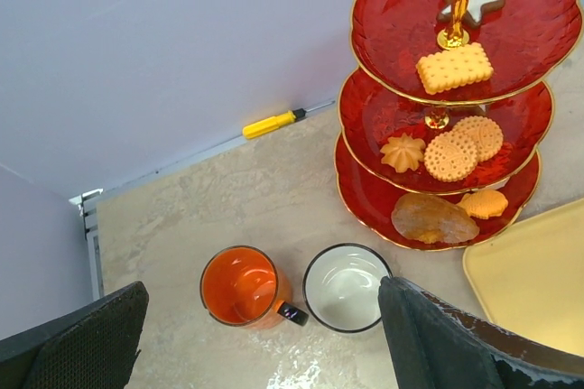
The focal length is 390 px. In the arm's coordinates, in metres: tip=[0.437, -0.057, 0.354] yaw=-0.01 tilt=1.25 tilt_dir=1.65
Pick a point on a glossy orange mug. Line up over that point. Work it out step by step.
Glossy orange mug: pixel (245, 286)
Going straight down, the gripper lands at: (349, 355)
Gap right in the picture: about -0.129 m
Gap up in the picture: about 0.085 m
Picture right, in the arm's axes = (cos(yaw), sin(yaw)) = (cos(-0.01), sin(-0.01)) = (1.000, -0.010)
Picture up, in the arm's axes = (-sin(yaw), cos(yaw)) = (0.010, 1.000)
Move = gap right * picture right + gap up * picture up = -0.129 * (1.000, -0.010) + 0.085 * (0.010, 1.000) = (-0.128, 0.086) m
New position = tip + move = (0.437, -0.057) + (-0.128, 0.086) = (0.309, 0.029) m
Length of the move = sqrt((-0.128)^2 + 0.086^2) = 0.154 m
Lined up already (within 0.02 m)? 0.154 >= 0.02, so no
